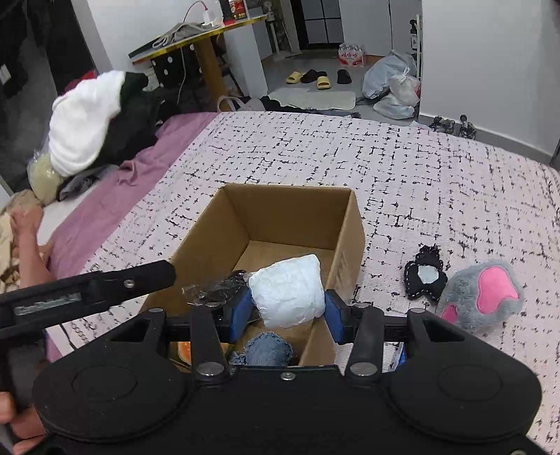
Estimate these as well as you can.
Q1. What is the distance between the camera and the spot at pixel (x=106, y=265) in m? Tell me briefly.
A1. It's about 0.374m away.

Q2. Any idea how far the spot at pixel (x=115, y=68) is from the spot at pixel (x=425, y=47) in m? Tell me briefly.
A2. roughly 1.699m

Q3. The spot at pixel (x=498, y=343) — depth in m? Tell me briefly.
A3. Maybe 0.196m.

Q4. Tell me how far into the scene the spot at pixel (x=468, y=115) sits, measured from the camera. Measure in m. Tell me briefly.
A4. Its depth is about 1.051m.

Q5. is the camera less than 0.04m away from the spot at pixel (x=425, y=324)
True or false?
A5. False.

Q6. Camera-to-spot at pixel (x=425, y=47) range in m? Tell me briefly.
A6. It's 0.902m away.

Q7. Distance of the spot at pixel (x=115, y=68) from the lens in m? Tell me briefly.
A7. It's 1.063m away.

